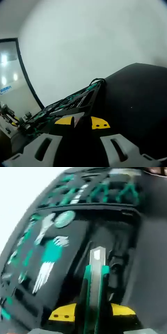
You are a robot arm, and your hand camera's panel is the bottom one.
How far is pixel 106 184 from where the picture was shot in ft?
0.898

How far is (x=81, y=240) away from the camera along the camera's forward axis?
0.650 feet

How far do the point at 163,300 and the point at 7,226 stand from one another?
0.651m

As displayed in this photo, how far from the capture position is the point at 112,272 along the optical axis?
0.504 feet

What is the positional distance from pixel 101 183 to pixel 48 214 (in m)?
0.193

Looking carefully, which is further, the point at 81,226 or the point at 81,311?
the point at 81,226

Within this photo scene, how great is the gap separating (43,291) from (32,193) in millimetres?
569

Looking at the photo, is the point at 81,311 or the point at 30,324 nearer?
the point at 81,311

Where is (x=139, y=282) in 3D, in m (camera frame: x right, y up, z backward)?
(0.099, -0.057, -0.161)

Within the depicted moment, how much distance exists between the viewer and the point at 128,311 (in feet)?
0.255

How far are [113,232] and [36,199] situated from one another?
52.0 centimetres

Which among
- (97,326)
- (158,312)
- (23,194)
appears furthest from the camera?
(23,194)

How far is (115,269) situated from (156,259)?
0.092 metres

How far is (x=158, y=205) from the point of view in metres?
0.209

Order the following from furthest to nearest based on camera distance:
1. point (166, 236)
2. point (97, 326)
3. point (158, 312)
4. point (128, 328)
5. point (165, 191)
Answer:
point (165, 191) → point (166, 236) → point (158, 312) → point (97, 326) → point (128, 328)

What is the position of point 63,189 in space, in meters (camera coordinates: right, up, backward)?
(-0.082, 0.237, -0.355)

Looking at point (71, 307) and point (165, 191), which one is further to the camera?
point (165, 191)

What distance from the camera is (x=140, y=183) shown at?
0.227m

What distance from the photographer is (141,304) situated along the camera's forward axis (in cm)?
14.3

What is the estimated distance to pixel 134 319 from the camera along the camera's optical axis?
6.6 centimetres

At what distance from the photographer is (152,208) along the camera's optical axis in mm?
212

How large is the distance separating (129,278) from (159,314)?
0.098 metres

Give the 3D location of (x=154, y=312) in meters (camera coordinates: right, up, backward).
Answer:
(0.124, -0.107, -0.126)
